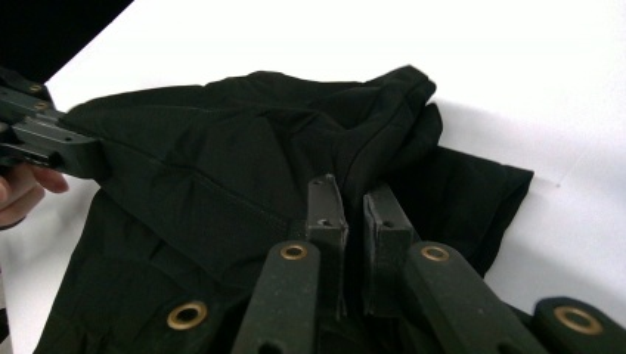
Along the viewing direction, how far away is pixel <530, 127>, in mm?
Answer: approx. 139 mm
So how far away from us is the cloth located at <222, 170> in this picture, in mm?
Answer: approx. 146 mm
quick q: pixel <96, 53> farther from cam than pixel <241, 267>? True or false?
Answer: true
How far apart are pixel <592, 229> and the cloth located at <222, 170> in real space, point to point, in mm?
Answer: approx. 145 mm
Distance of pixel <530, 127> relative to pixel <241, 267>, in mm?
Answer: approx. 141 mm
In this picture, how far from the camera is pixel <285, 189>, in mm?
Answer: approx. 130 mm
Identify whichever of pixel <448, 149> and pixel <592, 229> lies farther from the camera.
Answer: pixel <448, 149>
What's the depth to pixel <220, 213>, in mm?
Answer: approx. 148 mm
